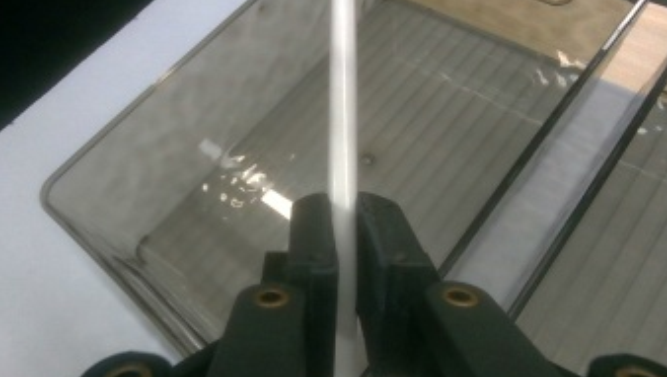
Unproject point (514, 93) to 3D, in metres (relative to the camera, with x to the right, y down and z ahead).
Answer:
(0.106, -0.056, 0.263)

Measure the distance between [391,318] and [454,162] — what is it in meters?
0.186

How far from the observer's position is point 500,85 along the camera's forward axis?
26.6cm

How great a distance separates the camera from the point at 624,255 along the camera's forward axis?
8.35 inches

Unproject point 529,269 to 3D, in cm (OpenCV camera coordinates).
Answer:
(9.5, 4.0, 21.5)

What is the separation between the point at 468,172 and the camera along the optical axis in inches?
9.49

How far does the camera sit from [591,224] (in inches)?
8.69

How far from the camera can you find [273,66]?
0.855ft

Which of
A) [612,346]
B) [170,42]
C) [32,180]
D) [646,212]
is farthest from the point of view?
[170,42]

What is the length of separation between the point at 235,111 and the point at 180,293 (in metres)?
0.109

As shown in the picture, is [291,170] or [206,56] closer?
[206,56]

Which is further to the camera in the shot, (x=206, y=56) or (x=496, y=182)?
(x=496, y=182)

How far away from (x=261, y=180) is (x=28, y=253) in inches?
5.97

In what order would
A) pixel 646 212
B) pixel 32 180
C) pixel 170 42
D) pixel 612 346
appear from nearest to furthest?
pixel 612 346 → pixel 646 212 → pixel 32 180 → pixel 170 42

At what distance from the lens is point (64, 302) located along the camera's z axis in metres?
0.232

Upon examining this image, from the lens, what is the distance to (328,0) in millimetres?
268

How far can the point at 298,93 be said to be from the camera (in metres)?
0.282

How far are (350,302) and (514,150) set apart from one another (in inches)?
7.59

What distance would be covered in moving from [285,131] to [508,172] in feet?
0.428

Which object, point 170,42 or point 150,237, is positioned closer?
point 150,237

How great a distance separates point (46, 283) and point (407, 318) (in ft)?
0.815

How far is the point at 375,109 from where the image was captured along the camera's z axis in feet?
0.877

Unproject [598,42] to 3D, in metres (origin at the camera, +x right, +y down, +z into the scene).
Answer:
(0.148, -0.082, 0.251)
